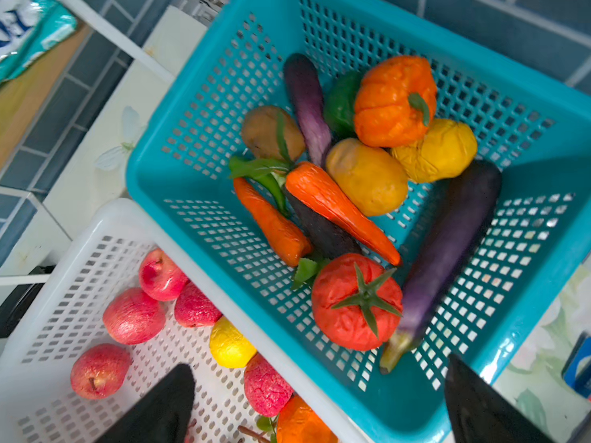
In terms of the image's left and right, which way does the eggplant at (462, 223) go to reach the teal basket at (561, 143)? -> right
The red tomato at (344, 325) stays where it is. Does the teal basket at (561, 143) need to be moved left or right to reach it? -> left
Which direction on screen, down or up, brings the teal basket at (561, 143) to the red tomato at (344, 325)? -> down
